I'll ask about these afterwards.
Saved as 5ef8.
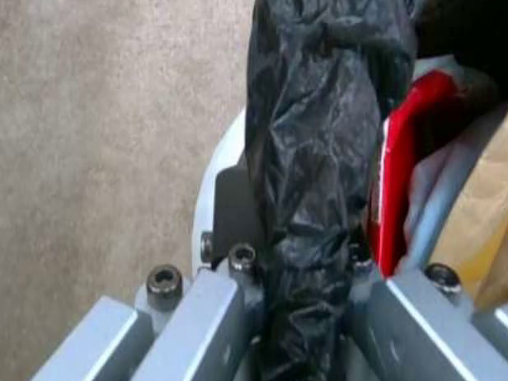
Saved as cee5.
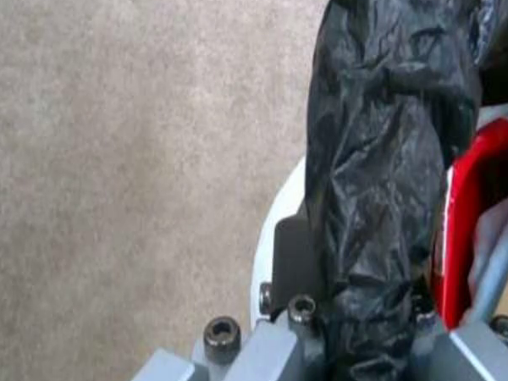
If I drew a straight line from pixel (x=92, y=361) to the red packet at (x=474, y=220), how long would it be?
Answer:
44.2 cm
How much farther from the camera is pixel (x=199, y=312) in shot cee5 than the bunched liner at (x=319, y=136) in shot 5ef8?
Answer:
41.3 cm
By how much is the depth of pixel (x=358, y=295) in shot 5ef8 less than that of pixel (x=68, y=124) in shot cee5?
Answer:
48.0 cm
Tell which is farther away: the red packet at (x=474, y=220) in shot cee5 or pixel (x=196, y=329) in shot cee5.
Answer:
pixel (x=196, y=329) in shot cee5
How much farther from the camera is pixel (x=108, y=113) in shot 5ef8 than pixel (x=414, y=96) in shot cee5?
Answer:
43.3 cm
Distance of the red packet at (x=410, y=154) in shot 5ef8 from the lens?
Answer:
17.8 cm
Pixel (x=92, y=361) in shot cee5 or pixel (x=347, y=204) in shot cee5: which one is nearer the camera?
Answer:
pixel (x=347, y=204) in shot cee5
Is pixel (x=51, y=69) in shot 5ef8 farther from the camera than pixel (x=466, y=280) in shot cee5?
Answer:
yes
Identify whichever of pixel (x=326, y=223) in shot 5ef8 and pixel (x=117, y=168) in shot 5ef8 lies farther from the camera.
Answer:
pixel (x=117, y=168) in shot 5ef8
